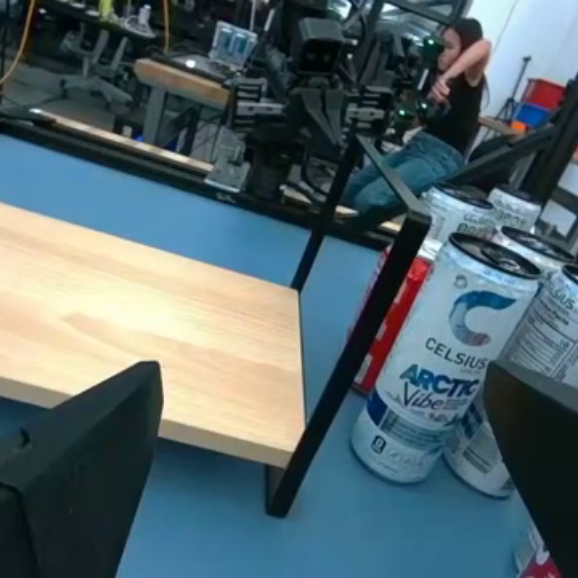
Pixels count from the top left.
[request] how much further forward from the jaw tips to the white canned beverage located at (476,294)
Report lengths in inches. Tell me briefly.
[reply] Approximately 6.6 inches.
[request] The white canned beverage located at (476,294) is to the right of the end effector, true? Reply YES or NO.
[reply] YES
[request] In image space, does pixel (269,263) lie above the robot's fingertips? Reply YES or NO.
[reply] YES.
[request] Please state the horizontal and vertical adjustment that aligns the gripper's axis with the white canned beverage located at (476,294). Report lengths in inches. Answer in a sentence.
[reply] Move the gripper 3.8 inches right and 1.6 inches down.
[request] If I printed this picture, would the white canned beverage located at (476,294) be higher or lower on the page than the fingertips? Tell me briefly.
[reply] The white canned beverage located at (476,294) is higher in the picture.
